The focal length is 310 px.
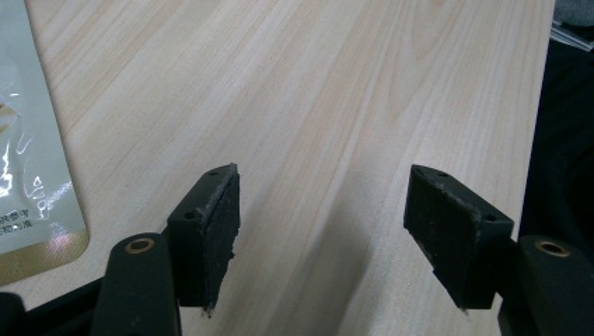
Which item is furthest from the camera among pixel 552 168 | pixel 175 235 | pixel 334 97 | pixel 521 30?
pixel 552 168

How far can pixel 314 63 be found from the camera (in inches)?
5.87

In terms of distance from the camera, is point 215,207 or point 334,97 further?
point 334,97

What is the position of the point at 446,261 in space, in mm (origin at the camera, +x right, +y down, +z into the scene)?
(39, 24, 78)

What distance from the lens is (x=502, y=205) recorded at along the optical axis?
13.6 cm

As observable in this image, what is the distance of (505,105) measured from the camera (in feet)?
0.511

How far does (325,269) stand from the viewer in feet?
0.386

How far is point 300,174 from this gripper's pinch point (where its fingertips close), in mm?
19

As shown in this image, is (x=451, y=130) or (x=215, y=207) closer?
(x=215, y=207)

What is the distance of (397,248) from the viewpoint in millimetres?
124

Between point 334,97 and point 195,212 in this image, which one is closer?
point 195,212

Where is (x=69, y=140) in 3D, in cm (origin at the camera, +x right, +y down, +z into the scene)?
(-9.2, -1.1, 12.1)

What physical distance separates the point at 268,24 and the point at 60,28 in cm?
9.5

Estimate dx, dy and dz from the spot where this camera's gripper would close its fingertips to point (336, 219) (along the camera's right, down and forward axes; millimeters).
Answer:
(7, 13, 11)

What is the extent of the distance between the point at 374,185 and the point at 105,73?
0.128m

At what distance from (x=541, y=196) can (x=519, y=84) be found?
3.19 inches

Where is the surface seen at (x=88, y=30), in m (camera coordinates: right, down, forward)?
(-0.096, -0.064, 0.139)

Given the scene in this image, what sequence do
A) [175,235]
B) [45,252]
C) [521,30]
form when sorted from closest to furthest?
[175,235] < [45,252] < [521,30]

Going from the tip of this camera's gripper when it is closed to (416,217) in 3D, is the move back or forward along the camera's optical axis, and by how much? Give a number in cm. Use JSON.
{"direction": "back", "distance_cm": 2.1}

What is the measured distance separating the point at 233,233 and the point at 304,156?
54mm

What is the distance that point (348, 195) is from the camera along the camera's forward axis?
0.423 feet

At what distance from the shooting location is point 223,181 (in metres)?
0.082

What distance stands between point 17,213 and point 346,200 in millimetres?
120

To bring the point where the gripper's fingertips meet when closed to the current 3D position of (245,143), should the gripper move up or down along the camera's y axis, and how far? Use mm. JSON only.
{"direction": "up", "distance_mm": 18}

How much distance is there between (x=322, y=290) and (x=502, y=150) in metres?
0.109

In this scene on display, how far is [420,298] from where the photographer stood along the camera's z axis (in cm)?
11.8

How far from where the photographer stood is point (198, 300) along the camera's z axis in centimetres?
6.7
